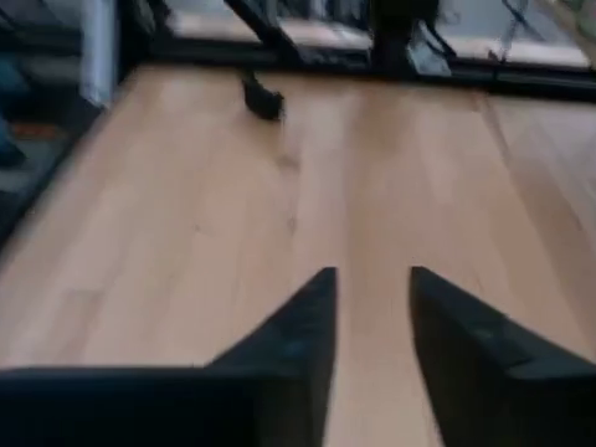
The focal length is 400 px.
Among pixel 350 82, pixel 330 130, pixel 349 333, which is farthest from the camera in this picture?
pixel 350 82

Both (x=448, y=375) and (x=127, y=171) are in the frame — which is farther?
(x=127, y=171)

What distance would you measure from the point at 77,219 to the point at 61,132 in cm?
13.4

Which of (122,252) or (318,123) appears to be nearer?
(122,252)

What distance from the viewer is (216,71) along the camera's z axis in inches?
21.96

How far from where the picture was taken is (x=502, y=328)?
6.7cm

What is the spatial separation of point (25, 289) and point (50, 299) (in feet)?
0.074

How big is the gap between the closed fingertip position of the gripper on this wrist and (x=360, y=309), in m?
0.210

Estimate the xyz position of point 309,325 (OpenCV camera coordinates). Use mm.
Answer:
(2, 18, 72)

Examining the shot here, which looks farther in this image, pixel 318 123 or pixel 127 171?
pixel 318 123

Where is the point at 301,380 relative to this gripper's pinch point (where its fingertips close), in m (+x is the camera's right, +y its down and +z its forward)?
(-0.019, 0.004, -0.049)

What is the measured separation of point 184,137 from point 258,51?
0.634 ft

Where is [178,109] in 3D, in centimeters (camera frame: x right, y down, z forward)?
(-13.9, -13.3, 48.8)

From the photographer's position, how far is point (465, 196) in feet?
1.314

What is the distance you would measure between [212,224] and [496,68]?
1.507ft

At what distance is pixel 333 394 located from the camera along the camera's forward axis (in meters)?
0.268

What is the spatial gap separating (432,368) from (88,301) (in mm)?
294

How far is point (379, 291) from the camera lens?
12.69 inches

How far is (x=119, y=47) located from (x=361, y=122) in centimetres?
32.5

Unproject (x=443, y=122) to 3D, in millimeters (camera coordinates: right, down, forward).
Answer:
(183, -126, 491)

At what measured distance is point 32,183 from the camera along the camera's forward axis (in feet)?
1.279

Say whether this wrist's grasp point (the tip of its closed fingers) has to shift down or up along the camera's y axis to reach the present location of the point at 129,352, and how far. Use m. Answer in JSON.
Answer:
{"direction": "down", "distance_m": 0.069}

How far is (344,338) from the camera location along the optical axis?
0.294 m

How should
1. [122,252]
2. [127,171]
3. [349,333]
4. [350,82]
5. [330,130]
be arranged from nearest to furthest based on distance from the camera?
[349,333] < [122,252] < [127,171] < [330,130] < [350,82]

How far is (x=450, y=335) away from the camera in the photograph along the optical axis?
0.073 meters

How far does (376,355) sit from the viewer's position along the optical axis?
0.286 meters

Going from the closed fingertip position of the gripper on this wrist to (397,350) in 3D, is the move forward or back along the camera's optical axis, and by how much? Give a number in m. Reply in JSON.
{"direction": "forward", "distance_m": 0.180}
